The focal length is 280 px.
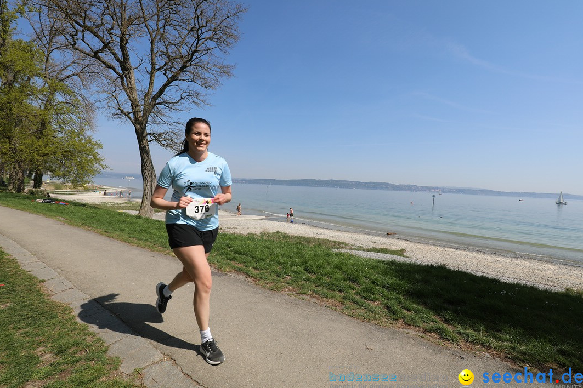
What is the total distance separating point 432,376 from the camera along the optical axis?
2475 millimetres

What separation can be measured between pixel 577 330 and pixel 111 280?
629cm

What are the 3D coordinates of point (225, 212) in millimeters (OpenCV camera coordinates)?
(-8219, 2301, 34560)

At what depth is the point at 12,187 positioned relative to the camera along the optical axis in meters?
22.4

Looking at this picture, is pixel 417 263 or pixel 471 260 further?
pixel 471 260

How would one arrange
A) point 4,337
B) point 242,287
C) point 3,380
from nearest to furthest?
point 3,380, point 4,337, point 242,287

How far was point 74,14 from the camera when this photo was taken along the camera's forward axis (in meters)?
12.0

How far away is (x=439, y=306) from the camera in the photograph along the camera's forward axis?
389 centimetres

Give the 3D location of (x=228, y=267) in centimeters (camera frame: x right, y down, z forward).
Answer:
(-123, 144, 545)

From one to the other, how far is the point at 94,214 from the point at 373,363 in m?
12.5

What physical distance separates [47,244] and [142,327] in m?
5.26

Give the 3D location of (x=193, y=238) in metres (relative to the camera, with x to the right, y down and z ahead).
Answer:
(-0.92, 0.42, 2.61)

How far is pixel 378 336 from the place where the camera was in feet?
10.2

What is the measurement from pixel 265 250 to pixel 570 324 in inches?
199

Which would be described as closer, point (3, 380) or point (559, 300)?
point (3, 380)

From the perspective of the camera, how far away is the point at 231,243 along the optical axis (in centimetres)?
711

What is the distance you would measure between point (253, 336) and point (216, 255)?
3.44 m

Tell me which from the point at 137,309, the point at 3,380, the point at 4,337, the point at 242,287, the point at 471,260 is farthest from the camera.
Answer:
the point at 471,260

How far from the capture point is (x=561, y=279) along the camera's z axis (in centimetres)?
1282

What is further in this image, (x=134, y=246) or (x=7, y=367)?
(x=134, y=246)

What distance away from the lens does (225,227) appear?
20.0 meters

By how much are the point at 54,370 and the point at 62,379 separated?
16cm

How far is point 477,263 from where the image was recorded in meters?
14.6
